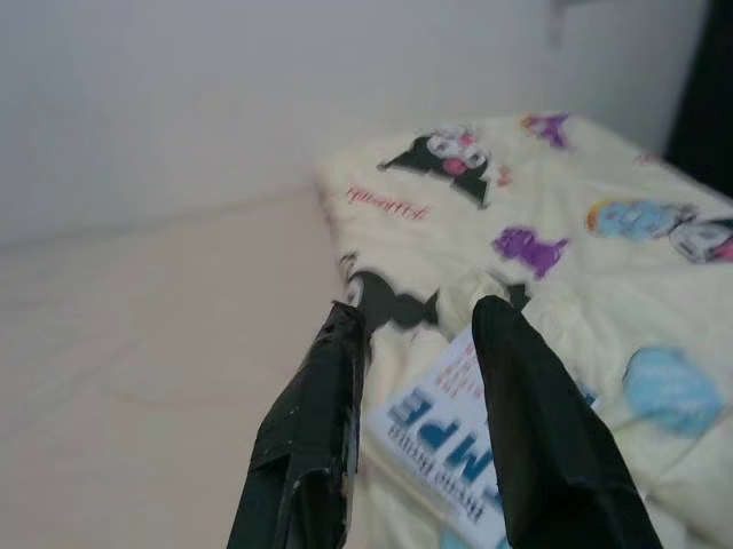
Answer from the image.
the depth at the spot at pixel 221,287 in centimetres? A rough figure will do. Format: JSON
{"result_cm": 78}
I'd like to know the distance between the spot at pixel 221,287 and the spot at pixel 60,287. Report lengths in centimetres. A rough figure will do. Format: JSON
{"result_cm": 31}
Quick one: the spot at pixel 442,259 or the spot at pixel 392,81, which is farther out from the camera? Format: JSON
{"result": "spot at pixel 392,81"}
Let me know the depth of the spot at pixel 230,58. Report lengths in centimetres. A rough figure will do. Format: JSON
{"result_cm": 84}
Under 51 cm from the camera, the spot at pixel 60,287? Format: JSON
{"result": false}
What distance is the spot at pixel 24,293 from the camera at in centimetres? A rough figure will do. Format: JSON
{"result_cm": 82}
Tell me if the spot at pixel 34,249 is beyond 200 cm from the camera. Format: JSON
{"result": false}
